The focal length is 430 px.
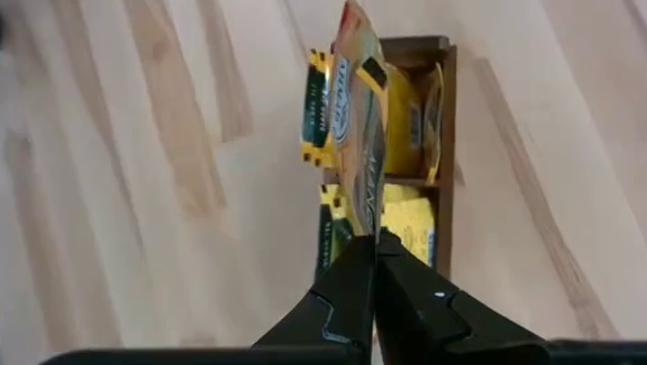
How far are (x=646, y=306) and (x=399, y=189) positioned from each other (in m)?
0.172

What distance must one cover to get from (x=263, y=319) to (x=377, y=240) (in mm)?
249

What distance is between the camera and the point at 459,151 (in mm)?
290

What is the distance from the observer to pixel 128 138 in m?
0.374

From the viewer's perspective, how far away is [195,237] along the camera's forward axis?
0.348m

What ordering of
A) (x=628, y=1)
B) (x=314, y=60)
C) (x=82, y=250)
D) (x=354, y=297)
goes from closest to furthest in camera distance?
(x=354, y=297) < (x=314, y=60) < (x=628, y=1) < (x=82, y=250)

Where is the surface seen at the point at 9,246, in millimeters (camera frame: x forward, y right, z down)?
(407, -295, 60)

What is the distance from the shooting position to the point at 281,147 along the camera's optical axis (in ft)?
1.084

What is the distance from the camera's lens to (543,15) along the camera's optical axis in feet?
0.916

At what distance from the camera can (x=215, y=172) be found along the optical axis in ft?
1.137

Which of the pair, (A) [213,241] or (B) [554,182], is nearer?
(B) [554,182]

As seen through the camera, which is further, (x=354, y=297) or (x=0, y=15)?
(x=0, y=15)

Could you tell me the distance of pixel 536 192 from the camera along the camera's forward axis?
0.274m

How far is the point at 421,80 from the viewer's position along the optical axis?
0.865 feet

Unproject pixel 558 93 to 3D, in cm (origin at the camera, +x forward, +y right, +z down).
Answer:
(27.3, 15.5, -5.9)

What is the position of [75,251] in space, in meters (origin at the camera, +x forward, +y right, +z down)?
(0.384, -0.221, 0.062)

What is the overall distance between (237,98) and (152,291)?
174mm

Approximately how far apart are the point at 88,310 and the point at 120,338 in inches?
1.61

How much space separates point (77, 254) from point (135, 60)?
0.179 metres

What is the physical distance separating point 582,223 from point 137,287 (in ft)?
1.121

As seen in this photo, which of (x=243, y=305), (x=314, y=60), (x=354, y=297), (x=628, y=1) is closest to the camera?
(x=354, y=297)

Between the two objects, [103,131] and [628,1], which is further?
[103,131]

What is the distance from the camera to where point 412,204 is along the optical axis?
9.07 inches
